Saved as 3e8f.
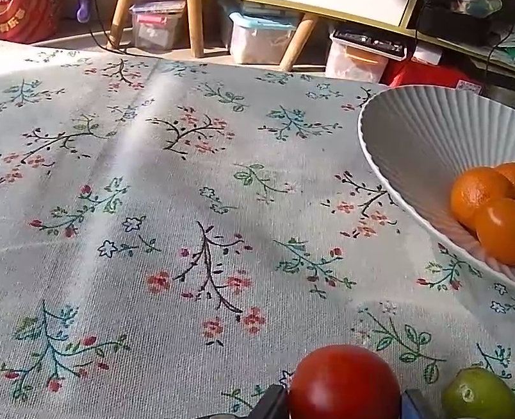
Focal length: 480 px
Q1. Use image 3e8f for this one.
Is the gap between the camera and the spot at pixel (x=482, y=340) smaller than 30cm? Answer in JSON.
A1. {"result": true}

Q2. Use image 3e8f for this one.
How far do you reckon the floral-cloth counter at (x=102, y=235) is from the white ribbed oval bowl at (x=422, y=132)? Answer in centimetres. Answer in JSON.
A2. {"result_cm": 20.6}

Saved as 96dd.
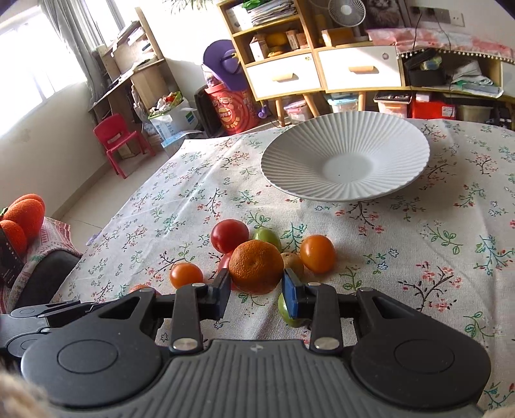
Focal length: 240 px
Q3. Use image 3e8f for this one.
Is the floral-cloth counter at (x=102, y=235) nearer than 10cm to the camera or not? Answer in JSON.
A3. {"result": false}

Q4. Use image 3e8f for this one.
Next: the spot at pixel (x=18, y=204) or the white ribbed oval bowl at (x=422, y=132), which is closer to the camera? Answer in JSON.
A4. {"result": "spot at pixel (x=18, y=204)"}

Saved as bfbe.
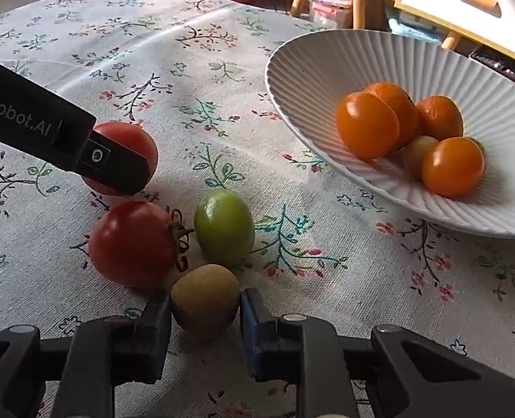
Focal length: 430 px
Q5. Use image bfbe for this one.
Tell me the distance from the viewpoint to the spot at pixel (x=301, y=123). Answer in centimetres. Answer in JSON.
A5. {"result_cm": 21.2}

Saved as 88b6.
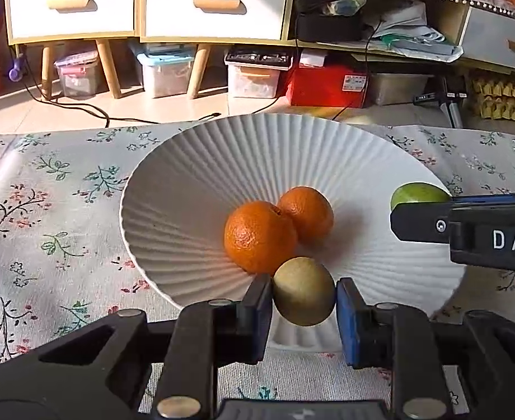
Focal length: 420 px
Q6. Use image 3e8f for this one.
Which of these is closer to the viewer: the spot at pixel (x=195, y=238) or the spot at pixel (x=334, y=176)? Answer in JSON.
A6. {"result": "spot at pixel (x=195, y=238)"}

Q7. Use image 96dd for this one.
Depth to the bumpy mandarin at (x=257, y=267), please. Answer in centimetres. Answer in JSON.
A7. {"result_cm": 13.6}

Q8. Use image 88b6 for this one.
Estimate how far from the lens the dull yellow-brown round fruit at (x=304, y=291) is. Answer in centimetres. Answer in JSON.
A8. {"result_cm": 13.5}

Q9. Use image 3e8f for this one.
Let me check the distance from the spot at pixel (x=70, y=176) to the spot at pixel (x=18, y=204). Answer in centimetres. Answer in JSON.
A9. {"result_cm": 3.3}

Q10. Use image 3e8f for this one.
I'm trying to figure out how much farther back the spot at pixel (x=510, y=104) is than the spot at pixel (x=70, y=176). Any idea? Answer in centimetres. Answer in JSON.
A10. {"result_cm": 90.4}

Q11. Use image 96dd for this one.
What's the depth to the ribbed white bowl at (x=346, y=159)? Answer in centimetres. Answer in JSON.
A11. {"result_cm": 29.4}

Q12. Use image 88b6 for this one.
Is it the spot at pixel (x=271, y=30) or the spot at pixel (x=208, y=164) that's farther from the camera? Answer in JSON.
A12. {"result": "spot at pixel (x=271, y=30)"}

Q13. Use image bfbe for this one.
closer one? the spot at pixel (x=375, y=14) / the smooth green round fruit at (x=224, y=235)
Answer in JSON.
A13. {"result": "smooth green round fruit at (x=224, y=235)"}

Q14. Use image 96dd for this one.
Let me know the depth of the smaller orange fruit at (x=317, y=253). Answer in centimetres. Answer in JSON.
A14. {"result_cm": 18.8}

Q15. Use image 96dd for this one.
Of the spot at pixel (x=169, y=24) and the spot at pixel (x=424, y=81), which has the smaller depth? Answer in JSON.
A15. {"result": "spot at pixel (x=424, y=81)"}

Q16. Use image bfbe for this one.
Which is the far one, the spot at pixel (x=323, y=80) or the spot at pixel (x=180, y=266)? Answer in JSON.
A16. {"result": "spot at pixel (x=323, y=80)"}

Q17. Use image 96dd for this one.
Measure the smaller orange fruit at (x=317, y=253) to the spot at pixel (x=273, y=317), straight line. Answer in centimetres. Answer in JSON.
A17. {"result_cm": 6.3}

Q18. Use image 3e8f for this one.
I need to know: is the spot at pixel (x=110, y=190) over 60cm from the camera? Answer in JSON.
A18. {"result": false}

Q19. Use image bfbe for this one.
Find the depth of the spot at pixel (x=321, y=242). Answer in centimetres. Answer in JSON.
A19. {"result_cm": 20.2}

